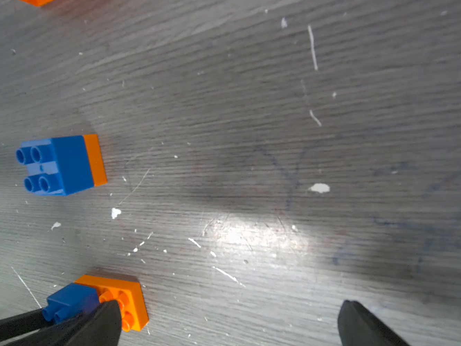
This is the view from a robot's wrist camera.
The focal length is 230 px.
Input: Which vertical edge of the frame is not the closest one to the blue brick near (74, 301), right or left?
Output: right
Input: To move the orange oblong brick near (113, 289) away from the middle of the image, do I slide it right or left?
Output: left
Input: Ignoring the half of the frame that the blue brick near (74, 301) is missing from, which half remains to look at, left or right?
Output: left
Input: Of the two sideways gaps around the orange oblong brick near (113, 289), is the gap to the left border the smaller one?
Output: yes
